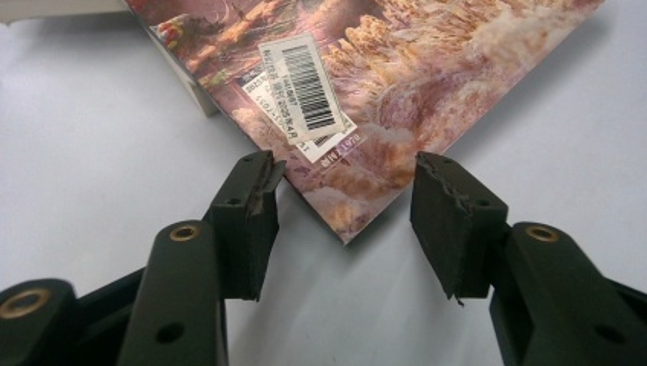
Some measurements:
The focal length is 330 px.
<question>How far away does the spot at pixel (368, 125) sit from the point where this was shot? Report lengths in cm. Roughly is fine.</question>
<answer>10</answer>
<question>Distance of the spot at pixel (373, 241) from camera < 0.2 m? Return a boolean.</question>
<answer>true</answer>
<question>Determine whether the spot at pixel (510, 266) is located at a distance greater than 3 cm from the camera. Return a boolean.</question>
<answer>true</answer>
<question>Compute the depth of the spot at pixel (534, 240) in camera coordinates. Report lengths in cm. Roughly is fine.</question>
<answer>6</answer>
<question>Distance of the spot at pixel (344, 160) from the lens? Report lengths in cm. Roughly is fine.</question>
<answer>10</answer>
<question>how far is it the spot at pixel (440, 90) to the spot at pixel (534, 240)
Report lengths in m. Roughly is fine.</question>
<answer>0.06</answer>
